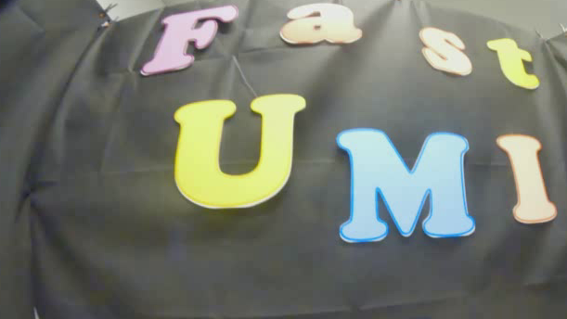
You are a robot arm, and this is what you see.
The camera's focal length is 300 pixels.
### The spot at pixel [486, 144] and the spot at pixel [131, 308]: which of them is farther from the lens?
the spot at pixel [486, 144]

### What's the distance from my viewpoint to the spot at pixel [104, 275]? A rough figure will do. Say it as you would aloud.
sixty-four centimetres

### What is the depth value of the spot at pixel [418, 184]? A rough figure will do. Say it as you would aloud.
sixty-nine centimetres

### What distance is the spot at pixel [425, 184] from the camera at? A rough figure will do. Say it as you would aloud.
sixty-nine centimetres

